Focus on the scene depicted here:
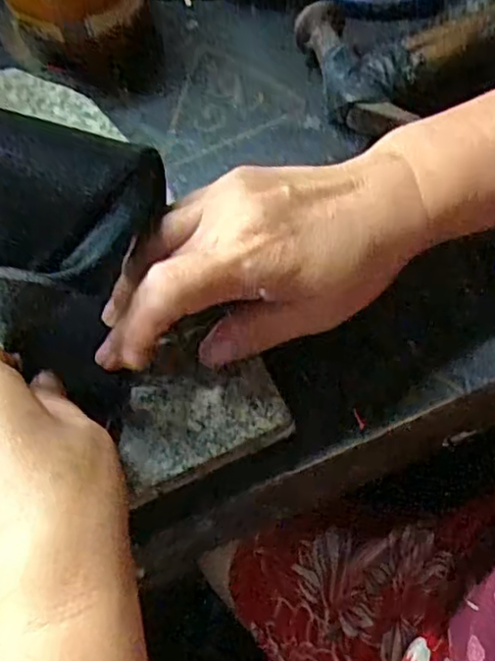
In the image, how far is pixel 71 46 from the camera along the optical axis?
1.340ft

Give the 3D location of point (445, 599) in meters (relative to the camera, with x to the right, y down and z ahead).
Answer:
(0.129, 0.175, 0.380)

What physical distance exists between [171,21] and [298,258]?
0.241 m

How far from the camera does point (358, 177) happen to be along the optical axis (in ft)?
0.933

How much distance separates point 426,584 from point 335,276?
23.9 cm

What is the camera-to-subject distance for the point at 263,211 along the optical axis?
266mm

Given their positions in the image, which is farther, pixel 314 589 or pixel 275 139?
pixel 314 589

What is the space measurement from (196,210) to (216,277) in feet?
0.147

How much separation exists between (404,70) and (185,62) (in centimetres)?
13.3

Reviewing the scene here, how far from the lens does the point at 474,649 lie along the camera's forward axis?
0.328m

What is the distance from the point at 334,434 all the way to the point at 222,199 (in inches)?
4.53

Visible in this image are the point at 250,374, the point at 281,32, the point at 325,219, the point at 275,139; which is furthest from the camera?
the point at 281,32

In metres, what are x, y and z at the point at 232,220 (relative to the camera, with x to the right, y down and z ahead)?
(-0.004, -0.042, 0.270)

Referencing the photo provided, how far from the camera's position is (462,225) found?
0.952 feet

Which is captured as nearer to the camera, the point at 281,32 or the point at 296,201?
the point at 296,201

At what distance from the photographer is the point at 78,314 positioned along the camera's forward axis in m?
0.311

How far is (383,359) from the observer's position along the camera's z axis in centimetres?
31.5

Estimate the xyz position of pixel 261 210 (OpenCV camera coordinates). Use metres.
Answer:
(0.007, -0.045, 0.267)

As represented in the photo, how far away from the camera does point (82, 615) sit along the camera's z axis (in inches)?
7.43

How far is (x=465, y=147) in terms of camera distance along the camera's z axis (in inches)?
11.14

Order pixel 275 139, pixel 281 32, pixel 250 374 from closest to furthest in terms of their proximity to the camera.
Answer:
pixel 250 374
pixel 275 139
pixel 281 32

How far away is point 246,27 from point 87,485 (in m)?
0.326
